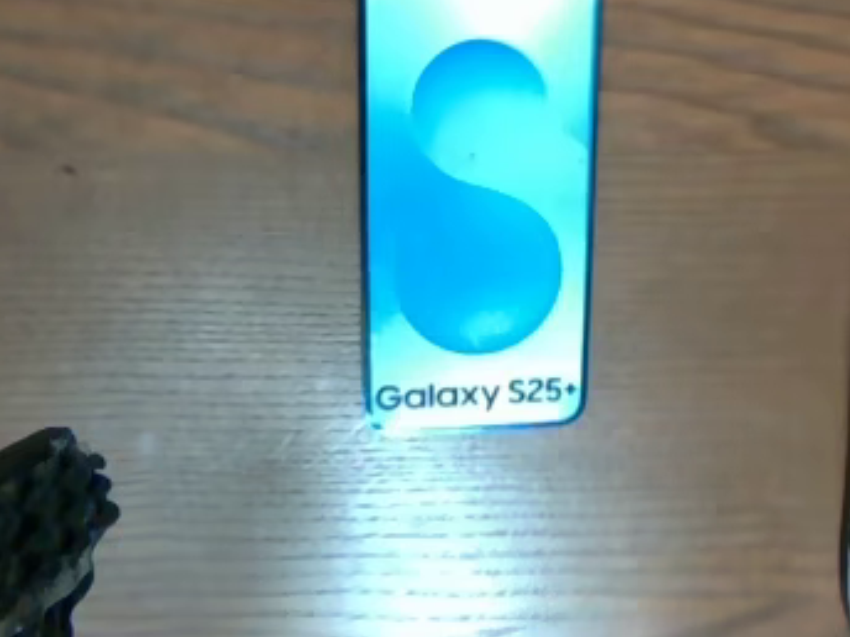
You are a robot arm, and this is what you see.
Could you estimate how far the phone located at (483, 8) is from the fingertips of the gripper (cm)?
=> 17.5 cm.
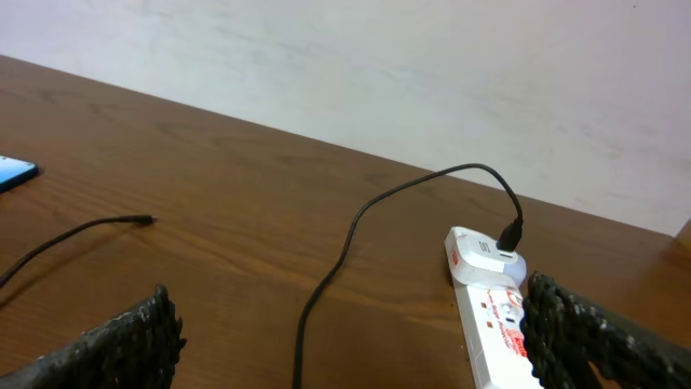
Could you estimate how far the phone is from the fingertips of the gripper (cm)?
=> 42.9 cm.
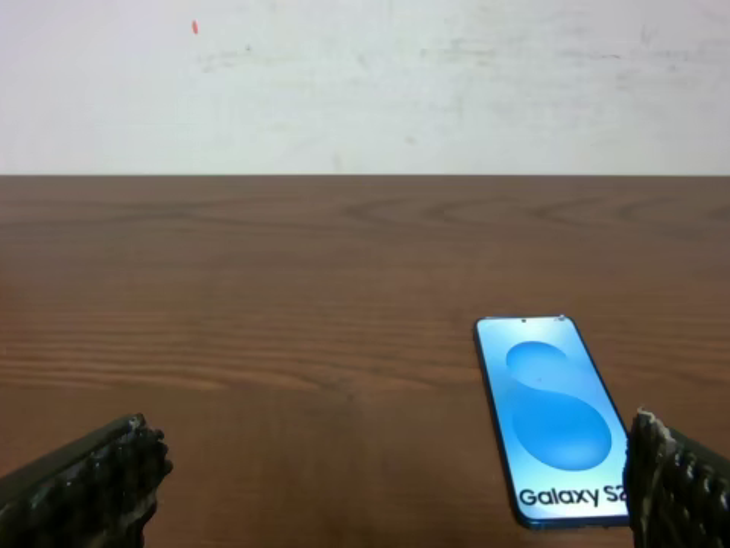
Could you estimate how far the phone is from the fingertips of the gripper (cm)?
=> 21.4 cm.
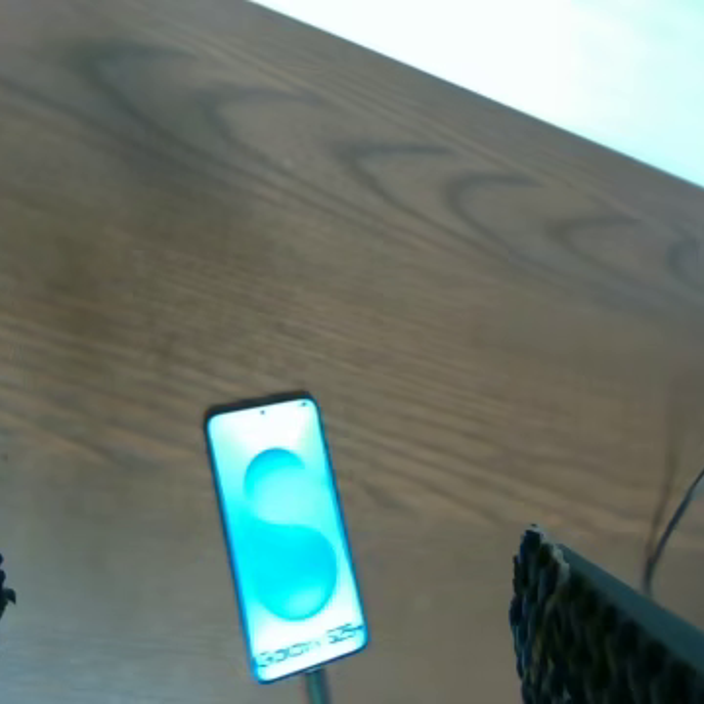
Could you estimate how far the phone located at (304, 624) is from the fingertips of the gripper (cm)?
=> 30.7 cm.
